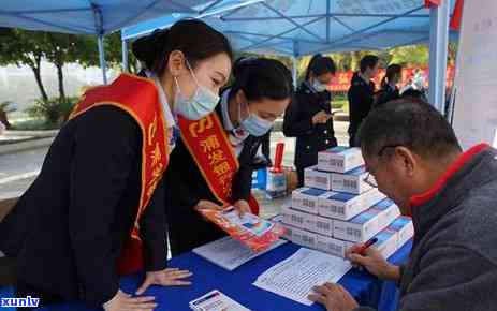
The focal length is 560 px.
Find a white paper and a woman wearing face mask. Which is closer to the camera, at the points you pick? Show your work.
White paper: at (303, 275), depth ≈ 147.0 cm
Woman wearing face mask: at (224, 152), depth ≈ 179.1 cm
Comparison: 147.0 < 179.1
Closer to the camera: white paper
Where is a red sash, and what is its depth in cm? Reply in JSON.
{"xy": [151, 145], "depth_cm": 130.9}
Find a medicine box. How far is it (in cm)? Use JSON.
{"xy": [317, 178], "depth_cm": 169.9}
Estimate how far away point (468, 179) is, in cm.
110.0
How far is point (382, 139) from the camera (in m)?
1.171
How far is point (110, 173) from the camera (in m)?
1.203
